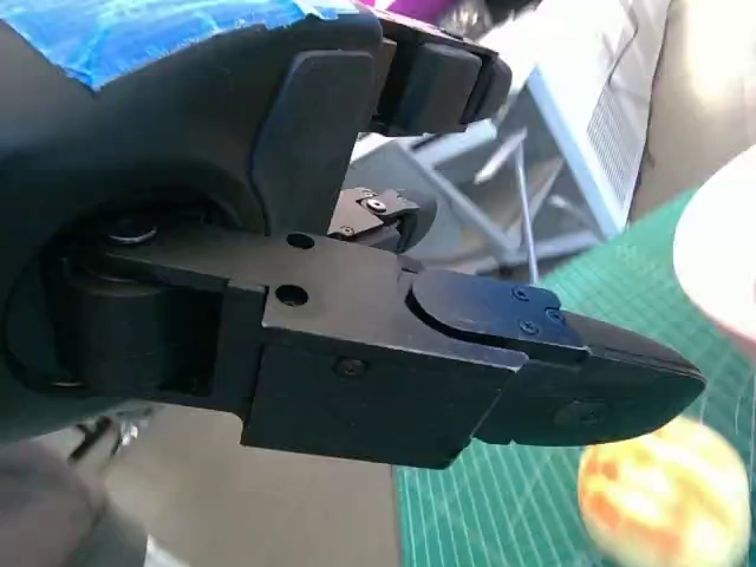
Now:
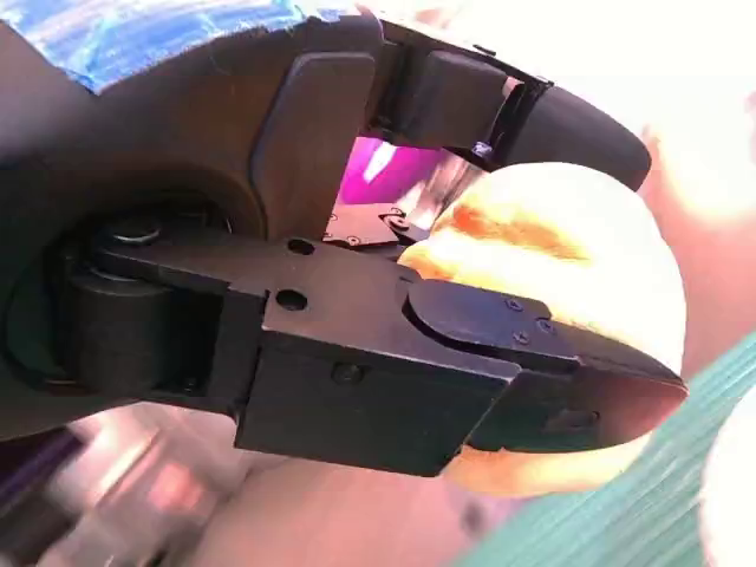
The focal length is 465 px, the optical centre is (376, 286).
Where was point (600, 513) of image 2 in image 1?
[572, 292]
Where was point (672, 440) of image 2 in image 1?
[639, 243]
